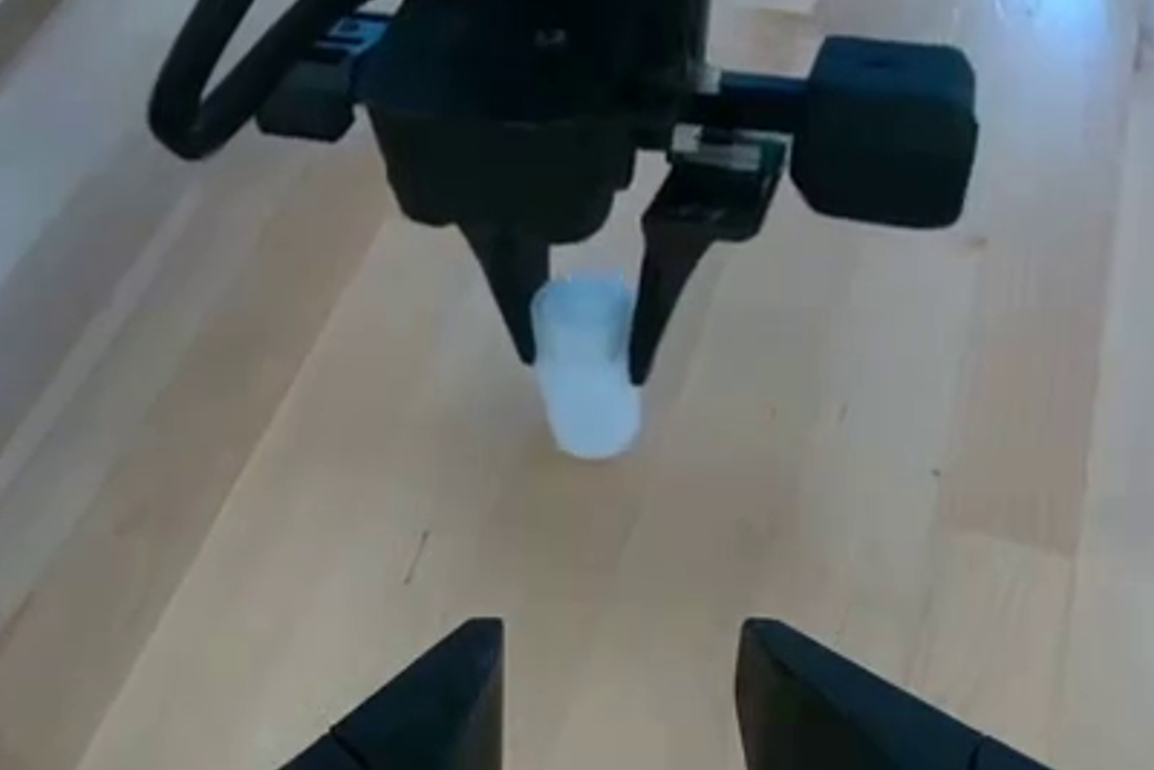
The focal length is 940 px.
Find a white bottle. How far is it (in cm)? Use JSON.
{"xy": [587, 301], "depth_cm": 29.2}
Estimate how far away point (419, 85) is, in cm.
18.4
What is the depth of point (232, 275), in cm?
38.3
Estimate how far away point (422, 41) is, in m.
0.189
